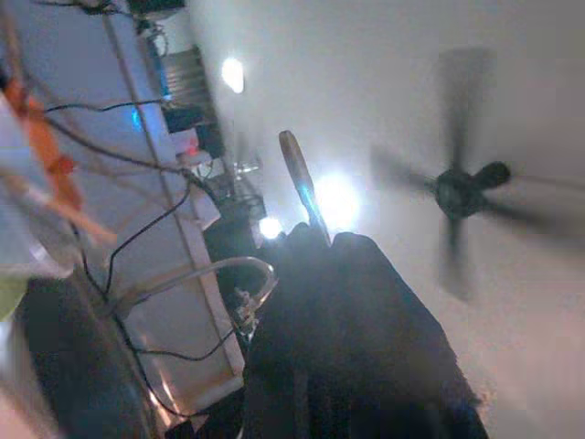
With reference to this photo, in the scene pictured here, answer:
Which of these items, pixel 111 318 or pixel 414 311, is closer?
pixel 414 311

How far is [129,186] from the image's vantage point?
0.669 metres

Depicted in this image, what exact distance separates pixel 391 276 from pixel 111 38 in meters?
0.661

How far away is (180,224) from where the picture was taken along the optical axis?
2.427 ft

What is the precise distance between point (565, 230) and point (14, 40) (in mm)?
696

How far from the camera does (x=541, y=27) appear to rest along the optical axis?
0.542 ft

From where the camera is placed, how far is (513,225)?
211 mm

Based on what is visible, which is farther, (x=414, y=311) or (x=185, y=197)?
(x=185, y=197)

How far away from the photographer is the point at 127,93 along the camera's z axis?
2.024 feet

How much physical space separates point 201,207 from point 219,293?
204mm

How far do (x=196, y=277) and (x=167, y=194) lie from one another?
0.195 m

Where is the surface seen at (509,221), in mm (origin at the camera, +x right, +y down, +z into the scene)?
(122, 1, 212)

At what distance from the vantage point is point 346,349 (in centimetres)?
6.3

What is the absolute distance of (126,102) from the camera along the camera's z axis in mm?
621

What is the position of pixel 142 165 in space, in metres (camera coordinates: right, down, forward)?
(-0.278, -0.096, 0.667)

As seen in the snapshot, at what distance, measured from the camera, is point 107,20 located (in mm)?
569

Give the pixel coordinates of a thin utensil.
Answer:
(298, 176)
